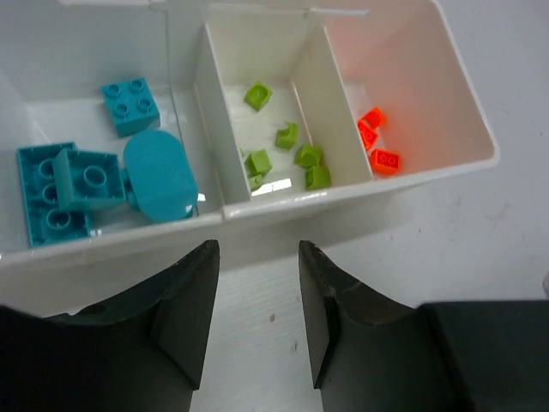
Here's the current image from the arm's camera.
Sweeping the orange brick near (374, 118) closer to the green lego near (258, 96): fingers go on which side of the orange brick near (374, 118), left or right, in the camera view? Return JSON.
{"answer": "right"}
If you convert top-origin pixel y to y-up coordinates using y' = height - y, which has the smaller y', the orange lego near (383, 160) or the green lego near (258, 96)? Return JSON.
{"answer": "the orange lego"}
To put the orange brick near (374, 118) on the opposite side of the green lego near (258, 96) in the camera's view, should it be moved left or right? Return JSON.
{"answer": "left"}
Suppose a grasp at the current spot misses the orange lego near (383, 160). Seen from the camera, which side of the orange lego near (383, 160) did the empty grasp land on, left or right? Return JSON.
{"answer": "left"}
